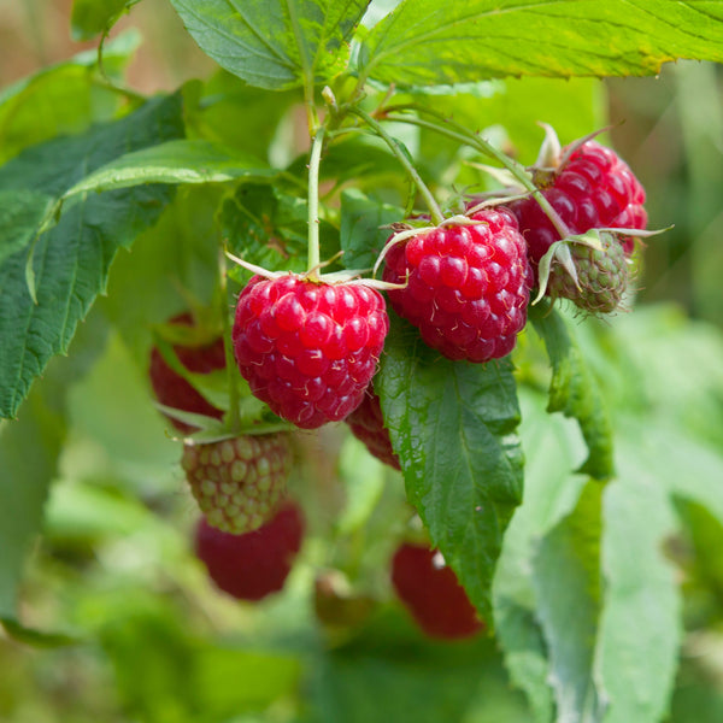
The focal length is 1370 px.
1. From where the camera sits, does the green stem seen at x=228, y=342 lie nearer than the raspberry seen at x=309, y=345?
Nope.
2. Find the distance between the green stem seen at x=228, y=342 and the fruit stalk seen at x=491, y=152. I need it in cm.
I'd say 4.7 cm.
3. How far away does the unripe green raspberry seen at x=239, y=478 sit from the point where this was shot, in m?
Maybe 0.195 m.
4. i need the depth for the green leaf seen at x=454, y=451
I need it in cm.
Somewhere near 17.9 cm.
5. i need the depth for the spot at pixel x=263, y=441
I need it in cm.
20.1 cm, roughly.
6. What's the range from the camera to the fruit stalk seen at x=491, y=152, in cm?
18.0 cm.
